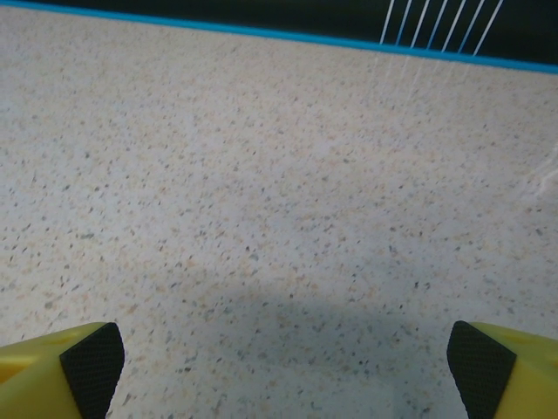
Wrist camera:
Does point [286, 245] sit beyond the 20 inches mark from the camera? -> no
which is nearer, point [224, 329] or point [205, 74] -> point [224, 329]
Tell me how much more distant point [63, 24] is than point [119, 122]. -> 4.0 inches
So how far away from us is point [187, 291] in this picture? -> 7.3 inches
Camera-to-point [309, 368] range? -> 6.5 inches
